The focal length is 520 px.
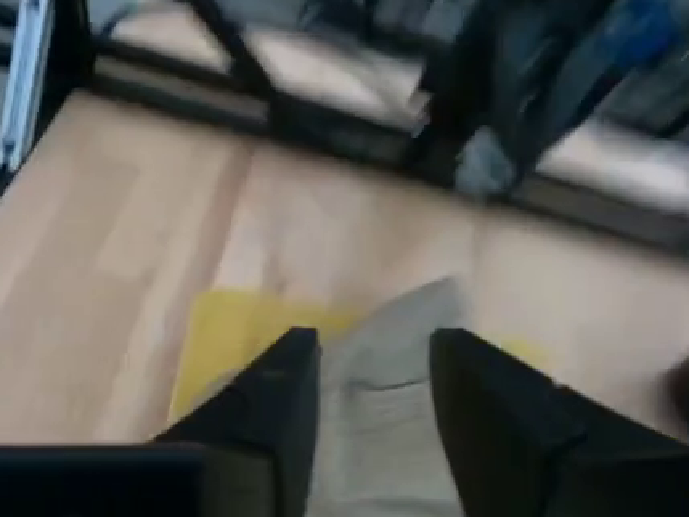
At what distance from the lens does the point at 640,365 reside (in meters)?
0.442

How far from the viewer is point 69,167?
1.276 ft

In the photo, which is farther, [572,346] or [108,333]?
[572,346]

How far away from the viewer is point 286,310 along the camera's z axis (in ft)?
1.253

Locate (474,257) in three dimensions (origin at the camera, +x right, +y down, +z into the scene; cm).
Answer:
(11.0, -0.1, 45.0)

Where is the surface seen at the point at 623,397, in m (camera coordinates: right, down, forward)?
(0.221, 0.110, 0.422)

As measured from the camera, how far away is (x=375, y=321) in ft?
1.187

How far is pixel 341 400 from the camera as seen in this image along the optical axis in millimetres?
327

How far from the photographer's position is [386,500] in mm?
313

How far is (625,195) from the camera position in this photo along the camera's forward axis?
0.520 m

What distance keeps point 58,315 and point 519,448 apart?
1.125ft

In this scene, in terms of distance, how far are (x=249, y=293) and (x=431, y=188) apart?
19.6 cm

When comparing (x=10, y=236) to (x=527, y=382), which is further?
(x=10, y=236)

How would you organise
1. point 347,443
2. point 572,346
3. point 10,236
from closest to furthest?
point 347,443 < point 10,236 < point 572,346

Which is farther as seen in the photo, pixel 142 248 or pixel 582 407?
pixel 142 248

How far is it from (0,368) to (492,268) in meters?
0.368

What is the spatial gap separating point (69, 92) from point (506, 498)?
46.2cm

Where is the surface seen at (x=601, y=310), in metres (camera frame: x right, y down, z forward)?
(0.222, 0.045, 0.460)

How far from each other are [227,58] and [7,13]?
205 mm

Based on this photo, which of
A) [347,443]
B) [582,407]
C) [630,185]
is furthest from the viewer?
[630,185]

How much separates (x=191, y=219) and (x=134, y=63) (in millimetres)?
155

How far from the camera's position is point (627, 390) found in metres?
0.426

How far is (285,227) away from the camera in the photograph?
0.415m
